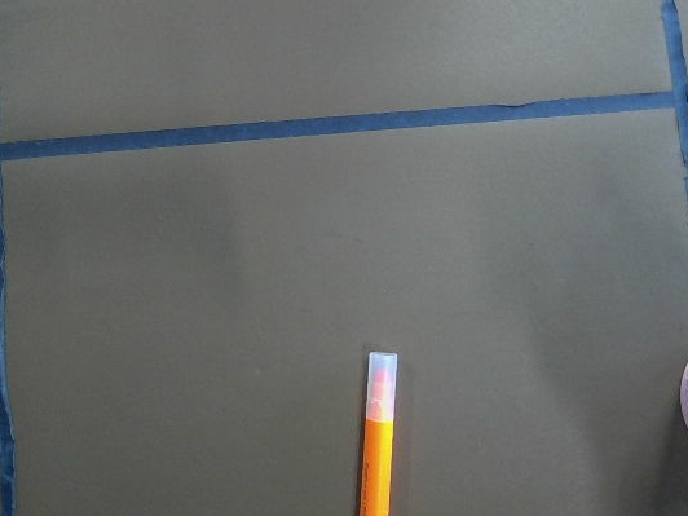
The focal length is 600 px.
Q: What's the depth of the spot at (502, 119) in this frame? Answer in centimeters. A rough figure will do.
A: ~35cm
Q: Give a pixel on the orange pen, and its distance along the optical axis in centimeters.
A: (376, 475), 33cm
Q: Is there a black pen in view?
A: no
